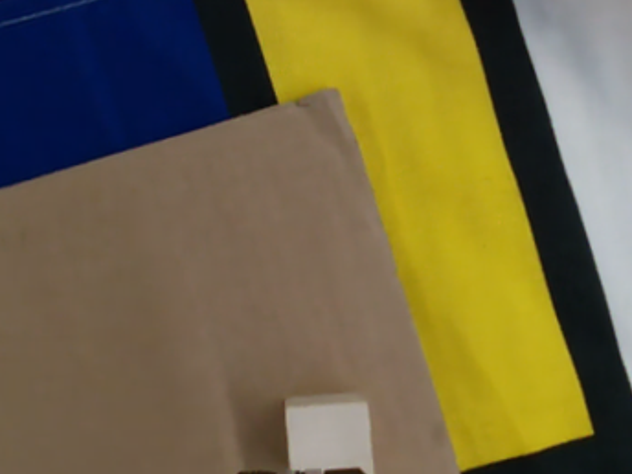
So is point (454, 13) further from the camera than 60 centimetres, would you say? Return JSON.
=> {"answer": false}
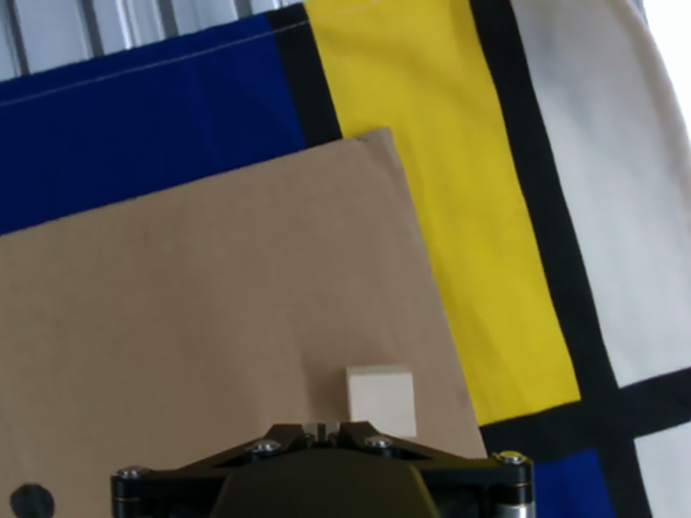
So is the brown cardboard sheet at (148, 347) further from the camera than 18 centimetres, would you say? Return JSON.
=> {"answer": true}
